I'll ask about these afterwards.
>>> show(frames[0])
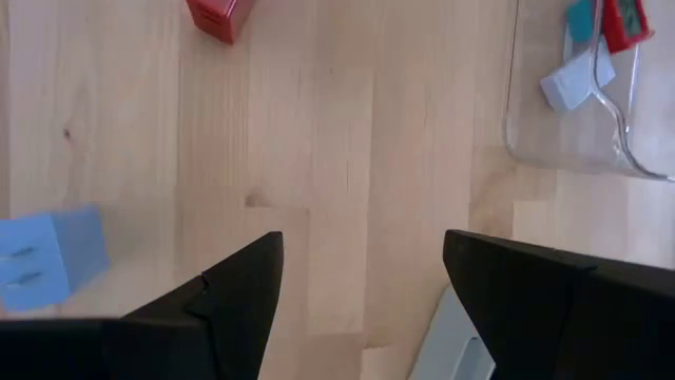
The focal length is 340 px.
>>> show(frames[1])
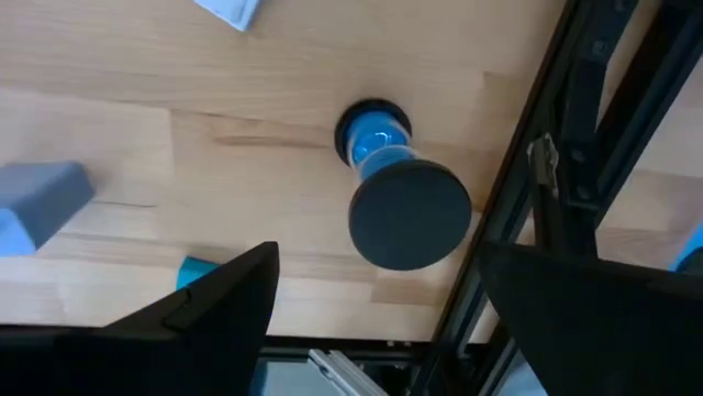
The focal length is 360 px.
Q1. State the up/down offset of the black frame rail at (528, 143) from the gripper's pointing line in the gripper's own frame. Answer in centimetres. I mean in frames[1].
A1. up by 1.1

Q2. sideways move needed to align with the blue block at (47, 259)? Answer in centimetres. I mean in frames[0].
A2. left by 15.5

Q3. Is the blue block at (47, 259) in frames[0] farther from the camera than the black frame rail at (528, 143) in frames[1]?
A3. No

